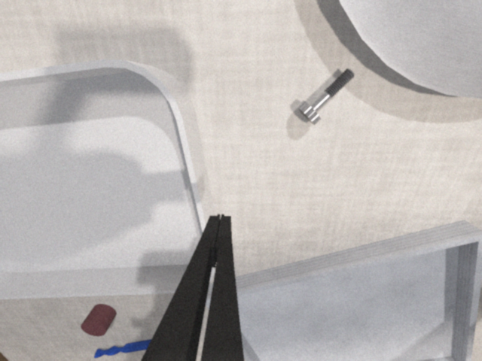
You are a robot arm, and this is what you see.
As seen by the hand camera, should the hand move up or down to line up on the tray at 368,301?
down
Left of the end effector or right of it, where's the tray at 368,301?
right
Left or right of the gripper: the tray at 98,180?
left
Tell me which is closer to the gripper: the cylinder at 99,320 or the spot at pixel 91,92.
spot at pixel 91,92
